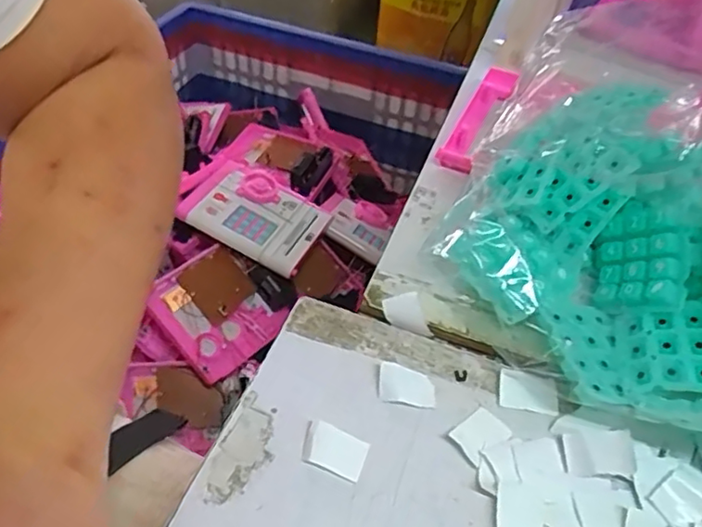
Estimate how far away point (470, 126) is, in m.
0.46
